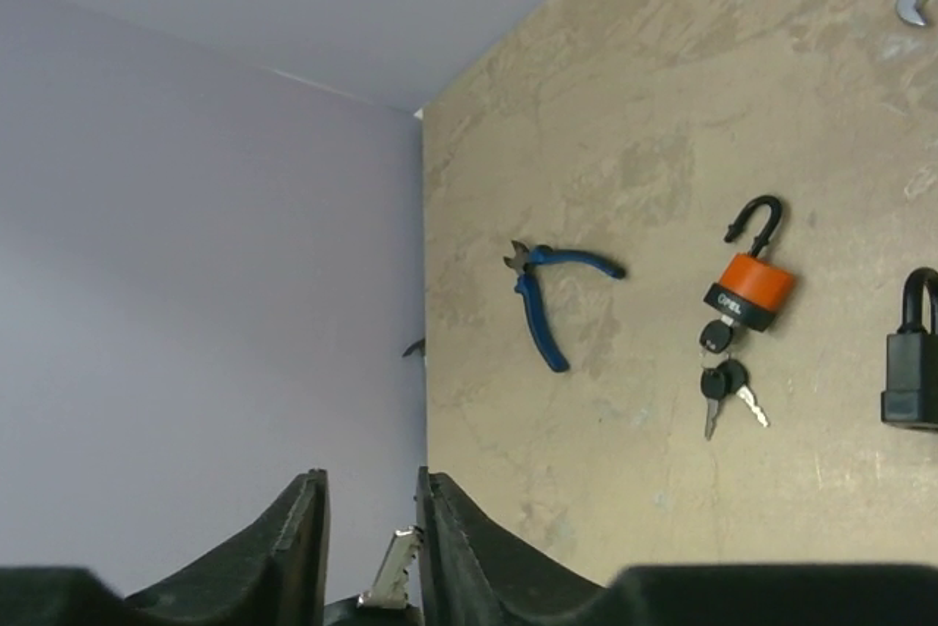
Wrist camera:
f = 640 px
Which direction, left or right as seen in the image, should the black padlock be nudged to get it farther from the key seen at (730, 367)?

right

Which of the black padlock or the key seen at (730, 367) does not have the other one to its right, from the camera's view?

the black padlock

